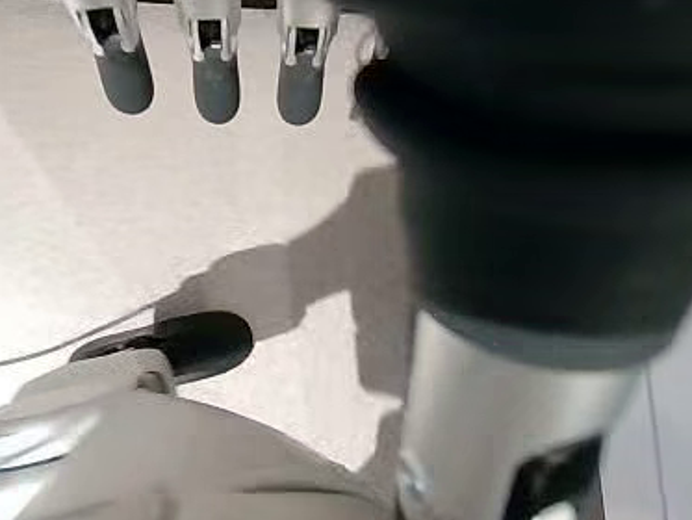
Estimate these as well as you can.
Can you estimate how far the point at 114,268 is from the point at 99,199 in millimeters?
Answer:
77
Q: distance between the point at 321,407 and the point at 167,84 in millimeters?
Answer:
399
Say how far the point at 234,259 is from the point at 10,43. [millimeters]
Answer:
331
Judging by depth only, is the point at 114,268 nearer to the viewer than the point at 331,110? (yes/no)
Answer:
Yes.
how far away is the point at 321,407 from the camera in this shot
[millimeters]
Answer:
629
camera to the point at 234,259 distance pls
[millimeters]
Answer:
623
